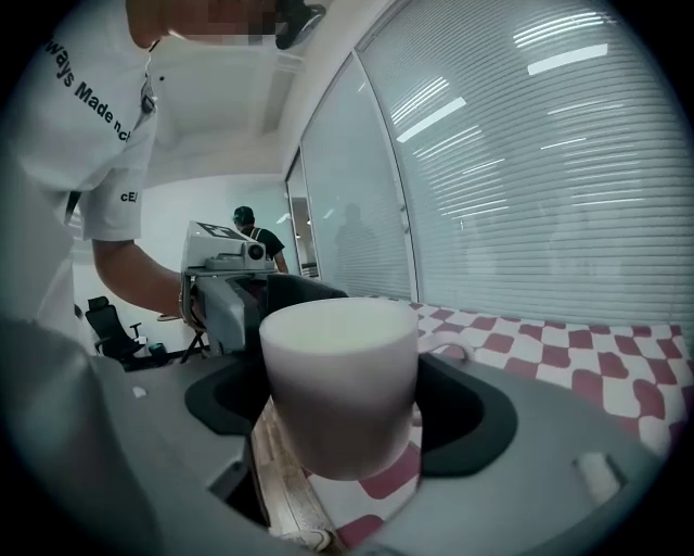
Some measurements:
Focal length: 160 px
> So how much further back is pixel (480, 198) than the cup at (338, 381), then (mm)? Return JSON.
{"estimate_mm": 337}
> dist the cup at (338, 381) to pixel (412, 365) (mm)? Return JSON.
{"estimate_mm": 35}
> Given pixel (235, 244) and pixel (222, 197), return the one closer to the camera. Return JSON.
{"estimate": "pixel (235, 244)"}
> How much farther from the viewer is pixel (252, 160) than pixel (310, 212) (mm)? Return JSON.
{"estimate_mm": 526}
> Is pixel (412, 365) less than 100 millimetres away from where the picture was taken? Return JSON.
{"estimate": true}
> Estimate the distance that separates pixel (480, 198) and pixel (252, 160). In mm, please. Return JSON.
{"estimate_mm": 3022}
